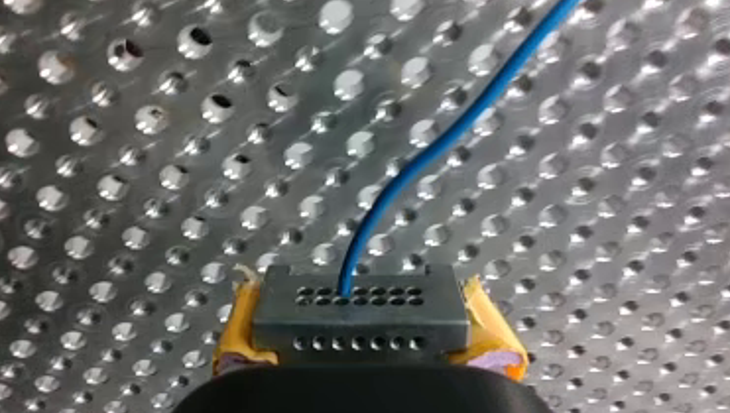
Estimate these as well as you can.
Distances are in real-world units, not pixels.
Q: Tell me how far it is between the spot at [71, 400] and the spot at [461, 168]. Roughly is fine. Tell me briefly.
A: ~7 inches
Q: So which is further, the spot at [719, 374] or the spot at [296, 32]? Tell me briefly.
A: The spot at [719, 374].
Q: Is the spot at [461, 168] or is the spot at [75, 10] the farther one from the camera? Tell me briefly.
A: The spot at [461, 168] lies farther out.
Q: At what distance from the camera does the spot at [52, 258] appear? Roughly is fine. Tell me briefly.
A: 8 inches from the camera.
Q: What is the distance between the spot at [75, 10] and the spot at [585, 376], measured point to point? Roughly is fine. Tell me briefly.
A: roughly 9 inches
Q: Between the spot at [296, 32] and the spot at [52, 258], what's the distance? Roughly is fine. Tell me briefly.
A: About 5 inches, straight-line.
